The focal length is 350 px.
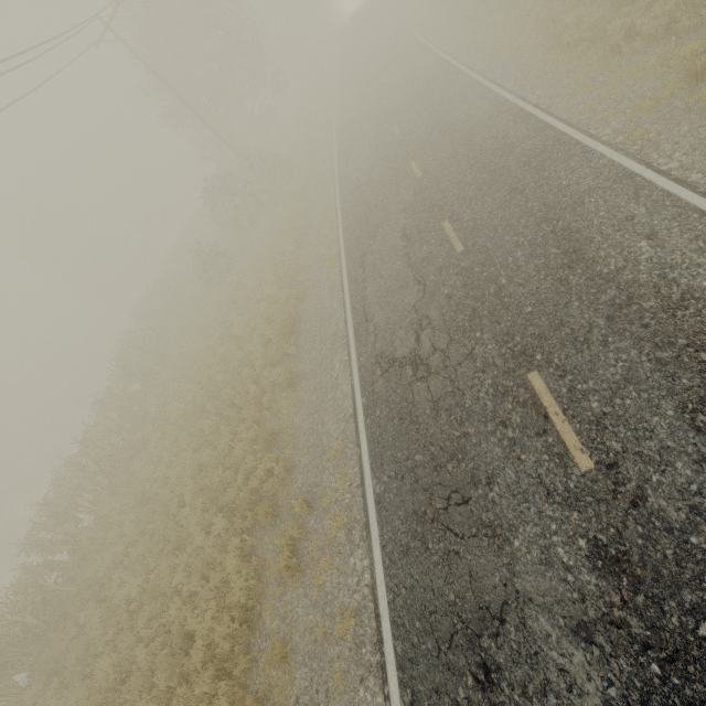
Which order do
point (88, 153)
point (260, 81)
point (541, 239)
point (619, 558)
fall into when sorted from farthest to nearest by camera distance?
point (88, 153)
point (260, 81)
point (541, 239)
point (619, 558)

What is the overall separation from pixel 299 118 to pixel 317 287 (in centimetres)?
2877

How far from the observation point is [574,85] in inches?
403

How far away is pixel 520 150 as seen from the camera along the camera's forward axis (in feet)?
32.0

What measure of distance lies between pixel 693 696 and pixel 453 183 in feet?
37.0

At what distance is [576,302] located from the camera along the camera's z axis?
6254mm

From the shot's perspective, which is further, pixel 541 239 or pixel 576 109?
pixel 576 109

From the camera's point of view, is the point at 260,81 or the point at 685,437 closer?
the point at 685,437

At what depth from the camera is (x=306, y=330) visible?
12164mm

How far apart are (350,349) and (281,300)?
518 centimetres

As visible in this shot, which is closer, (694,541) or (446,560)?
(694,541)

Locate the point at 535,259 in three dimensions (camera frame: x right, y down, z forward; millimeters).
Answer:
(3788, -1934, 7324)

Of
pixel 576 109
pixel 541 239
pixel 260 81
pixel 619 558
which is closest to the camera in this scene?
pixel 619 558

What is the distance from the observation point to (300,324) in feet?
41.4

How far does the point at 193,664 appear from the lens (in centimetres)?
733

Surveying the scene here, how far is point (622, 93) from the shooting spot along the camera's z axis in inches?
347

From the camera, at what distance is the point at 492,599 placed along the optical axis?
473 centimetres

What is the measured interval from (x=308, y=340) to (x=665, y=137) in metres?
9.96

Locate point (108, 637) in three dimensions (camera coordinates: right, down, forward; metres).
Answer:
(-6.69, 7.78, 9.66)
